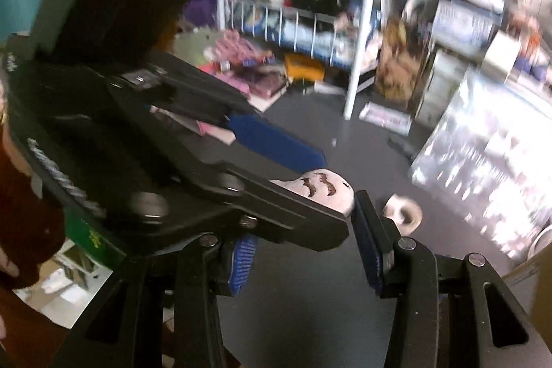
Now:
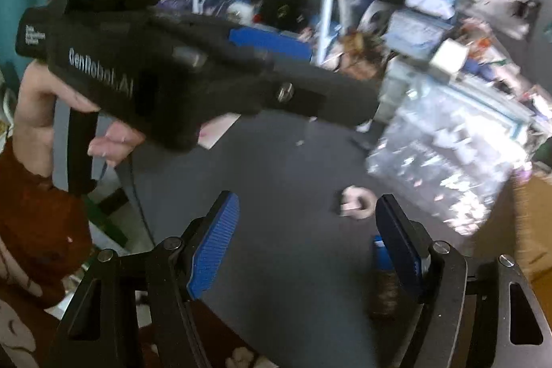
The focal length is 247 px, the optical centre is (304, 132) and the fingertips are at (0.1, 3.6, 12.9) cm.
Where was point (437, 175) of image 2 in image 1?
[486, 186]
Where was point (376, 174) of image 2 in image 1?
[421, 183]
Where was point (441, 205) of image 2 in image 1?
[489, 220]
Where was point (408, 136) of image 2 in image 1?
[456, 141]
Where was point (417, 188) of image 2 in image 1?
[465, 200]
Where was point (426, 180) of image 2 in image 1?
[474, 192]
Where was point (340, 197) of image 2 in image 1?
[383, 209]
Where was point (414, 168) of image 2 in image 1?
[461, 177]
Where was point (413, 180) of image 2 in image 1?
[461, 191]
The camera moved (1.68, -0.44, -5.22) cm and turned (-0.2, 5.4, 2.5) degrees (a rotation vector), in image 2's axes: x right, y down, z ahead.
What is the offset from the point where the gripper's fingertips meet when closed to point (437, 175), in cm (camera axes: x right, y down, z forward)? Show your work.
Same point in image 1: (486, 186)
Lens distortion: too large to triangulate
Depth ≈ 31.7 cm
Right of the camera ≈ 19.3 cm
Down from the camera ≈ 6.2 cm
Offset = (right, down, depth) − fingertips = (19.3, 6.2, 31.7) − (0.1, 3.6, 12.9) = (19.2, 2.6, 18.8) cm
Between the fingers? no
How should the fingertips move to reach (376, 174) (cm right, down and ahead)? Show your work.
Same point in image 1: (421, 183)
Lens distortion: too large to triangulate
Depth ≈ 35.1 cm
Right of the camera ≈ 10.7 cm
Down from the camera ≈ 6.2 cm
Offset = (right, down, depth) − fingertips = (10.7, 6.2, 35.1) − (0.1, 3.6, 12.9) = (10.6, 2.6, 22.2) cm
Between the fingers? no
